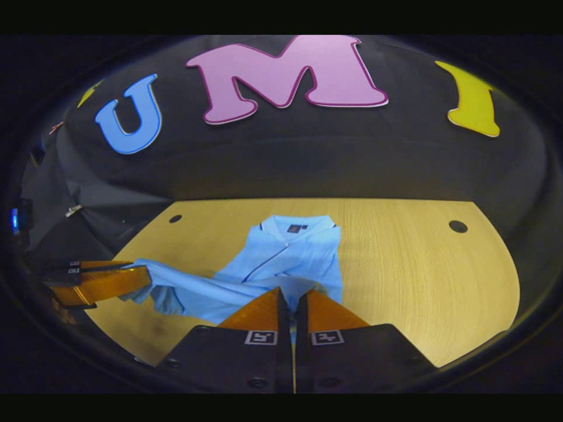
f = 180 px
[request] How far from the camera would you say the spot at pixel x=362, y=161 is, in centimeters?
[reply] around 38.3cm
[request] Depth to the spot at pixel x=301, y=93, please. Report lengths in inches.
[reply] around 10.1in
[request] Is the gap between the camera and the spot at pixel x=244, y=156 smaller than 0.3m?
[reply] no
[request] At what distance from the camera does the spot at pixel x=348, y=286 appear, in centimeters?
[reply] around 27.0cm
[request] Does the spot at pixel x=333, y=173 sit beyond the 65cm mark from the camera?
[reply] no
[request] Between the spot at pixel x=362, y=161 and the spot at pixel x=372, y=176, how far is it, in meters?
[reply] around 0.064m
